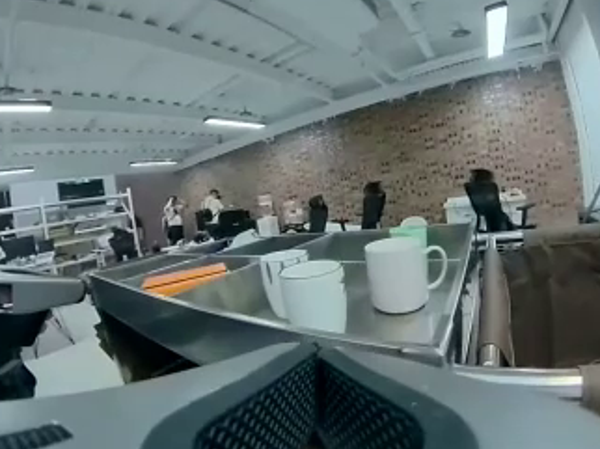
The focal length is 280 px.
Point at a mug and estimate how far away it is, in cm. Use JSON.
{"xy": [312, 287], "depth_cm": 30.3}
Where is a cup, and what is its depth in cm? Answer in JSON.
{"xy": [274, 261], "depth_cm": 39.5}
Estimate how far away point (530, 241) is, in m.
0.443
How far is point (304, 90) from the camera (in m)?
3.824
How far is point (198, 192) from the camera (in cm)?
556.7
